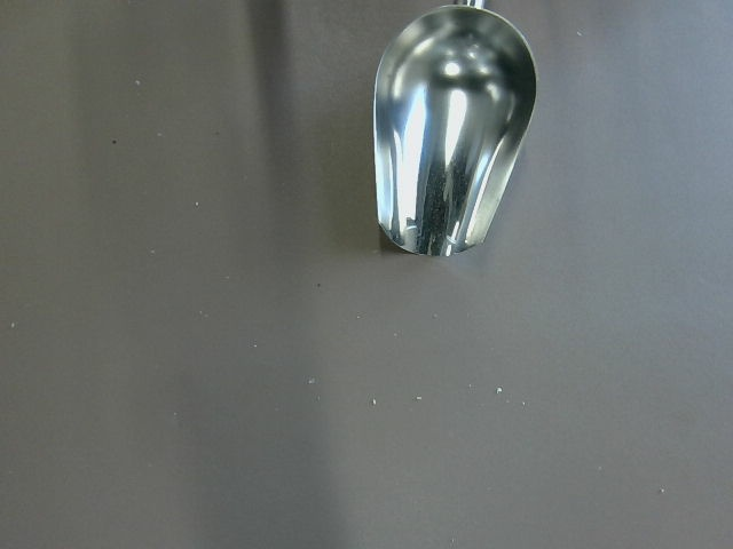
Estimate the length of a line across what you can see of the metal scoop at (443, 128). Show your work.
Actual span ≈ 9.1 cm
Endpoints: (375, 128), (526, 128)
Apparent span = 526 − 375 = 151 px
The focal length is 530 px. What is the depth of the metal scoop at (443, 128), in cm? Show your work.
Depth = focal length × actual span ÷ apparent span = 530 × 9.1 ÷ 151 = 31.9 cm
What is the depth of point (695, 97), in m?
0.349
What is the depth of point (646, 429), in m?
0.338
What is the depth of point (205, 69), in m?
0.352
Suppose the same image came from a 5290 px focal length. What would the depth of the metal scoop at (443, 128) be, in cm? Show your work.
Depth = focal length × actual span ÷ apparent span = 5290 × 9.1 ÷ 151 = 318.8 cm
